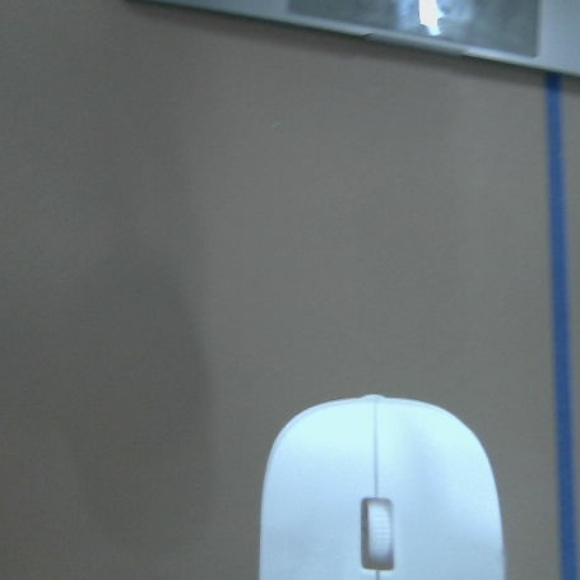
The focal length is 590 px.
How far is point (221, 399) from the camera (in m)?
0.277
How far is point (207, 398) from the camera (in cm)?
27.6
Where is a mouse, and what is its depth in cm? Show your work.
Position in the image: (407, 456)
Endpoints: (263, 494), (496, 494)
Apparent size = 496 - 263 = 233 px
True size ≈ 4.6 cm
Distance from the camera = focal length · true size / apparent size = 590 · 4.6 / 233 = 11.6 cm
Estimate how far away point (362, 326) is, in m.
0.294
